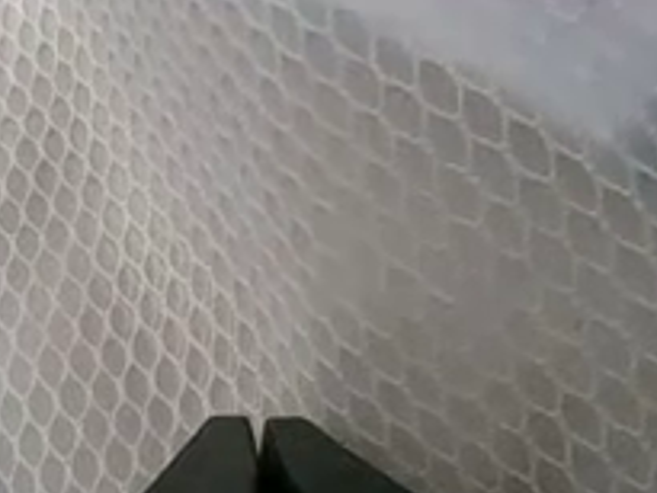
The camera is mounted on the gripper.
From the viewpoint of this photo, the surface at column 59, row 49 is twelve centimetres away.
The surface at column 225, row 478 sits nine centimetres from the camera.
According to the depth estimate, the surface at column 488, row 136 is ten centimetres from the camera.
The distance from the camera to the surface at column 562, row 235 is ten centimetres.
